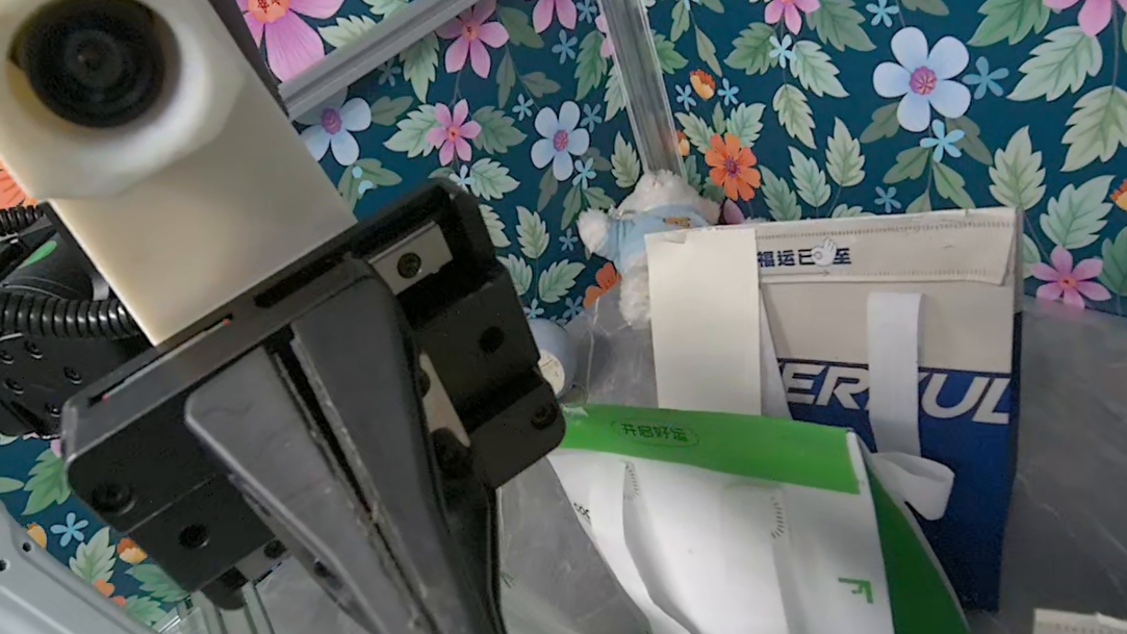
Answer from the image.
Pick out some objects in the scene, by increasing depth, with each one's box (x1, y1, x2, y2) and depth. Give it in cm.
blue and white bag: [648, 208, 1020, 609], 37.7 cm
plush toy: [578, 172, 722, 326], 82.8 cm

